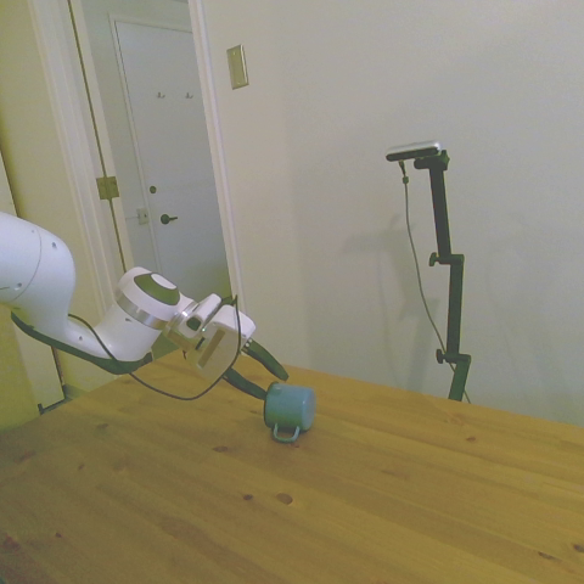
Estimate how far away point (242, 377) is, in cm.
93.7
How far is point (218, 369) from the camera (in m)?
0.922
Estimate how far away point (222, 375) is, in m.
0.942
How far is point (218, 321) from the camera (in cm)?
82.9
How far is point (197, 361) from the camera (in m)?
0.944
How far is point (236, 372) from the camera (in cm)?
93.8
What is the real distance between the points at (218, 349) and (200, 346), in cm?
3.4
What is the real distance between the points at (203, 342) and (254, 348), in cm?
9.6
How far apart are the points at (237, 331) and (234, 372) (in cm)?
14.1
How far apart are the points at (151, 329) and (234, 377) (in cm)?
21.5
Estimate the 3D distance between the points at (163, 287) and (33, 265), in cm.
24.5
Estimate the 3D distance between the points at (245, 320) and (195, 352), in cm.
14.5
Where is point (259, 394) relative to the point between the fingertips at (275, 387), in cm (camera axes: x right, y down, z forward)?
-3.0, 1.9, 2.4
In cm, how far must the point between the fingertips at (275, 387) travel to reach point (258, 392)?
4.4
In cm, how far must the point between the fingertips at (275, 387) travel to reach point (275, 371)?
5.6
